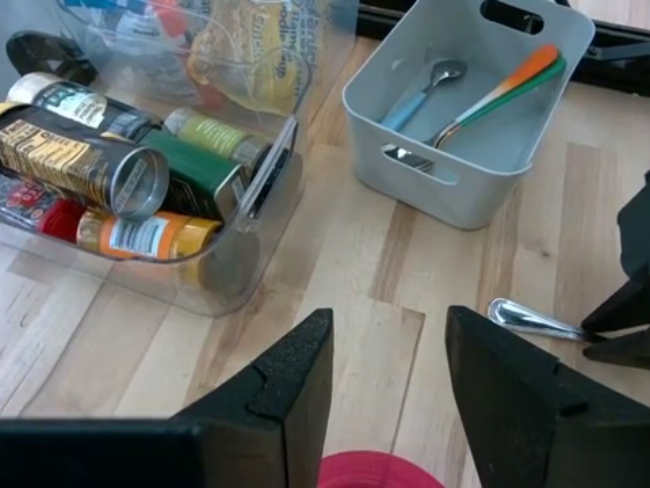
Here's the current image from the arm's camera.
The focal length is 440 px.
Q1. How far into the scene is the spot at 573,202, counting from the camera, in inches?
A1. 14

Q2. Q: distance between the spot at 573,202 and the spot at 412,41, in inches?
A2. 8

Q3. Say the depth of the spot at 408,88. Answer in inches.
A3. 16

